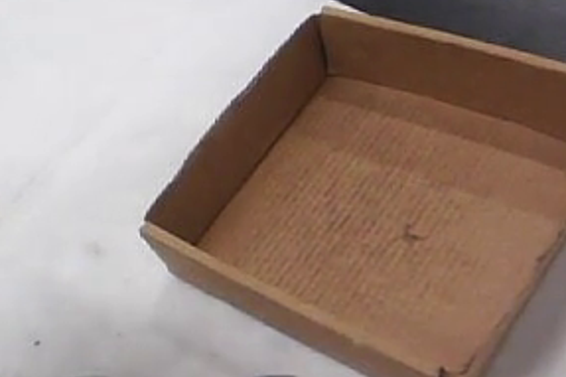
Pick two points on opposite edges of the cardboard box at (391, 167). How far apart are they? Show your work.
Physical size ≈ 15.9 cm
Opposite edges: (302, 340), (459, 37)
Size in the image = √((459 − 302)² + (340 − 37)²) = 341 px
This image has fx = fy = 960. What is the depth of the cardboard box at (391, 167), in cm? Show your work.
Depth = focal length × physical size / size in the image = 960 × 15.9 / 341 = 44.8 cm
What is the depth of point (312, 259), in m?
0.440
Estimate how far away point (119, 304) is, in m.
0.458
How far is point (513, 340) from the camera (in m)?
0.390
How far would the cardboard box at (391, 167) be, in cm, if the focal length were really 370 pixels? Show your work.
Depth = focal length × physical size / size in the image = 370 × 15.9 / 341 = 17.3 cm
